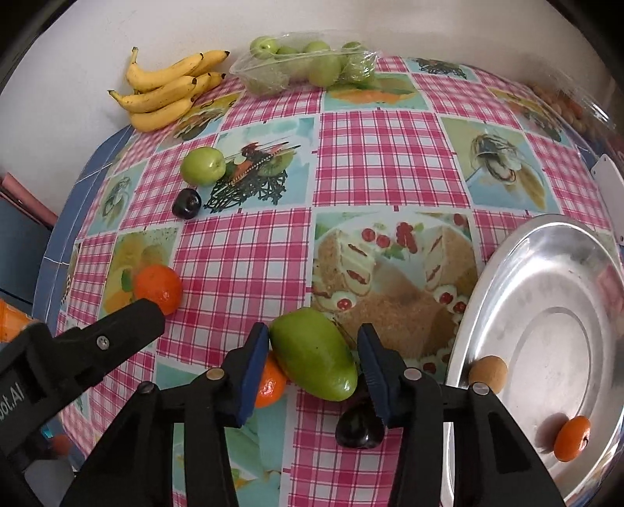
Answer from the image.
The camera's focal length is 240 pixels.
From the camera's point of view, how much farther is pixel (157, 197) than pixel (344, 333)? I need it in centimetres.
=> 8.9 centimeters.
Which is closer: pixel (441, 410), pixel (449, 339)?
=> Pixel (441, 410).
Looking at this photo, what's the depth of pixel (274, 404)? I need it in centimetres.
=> 13.3 centimeters.
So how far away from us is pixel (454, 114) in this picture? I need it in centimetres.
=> 18.6 centimeters.
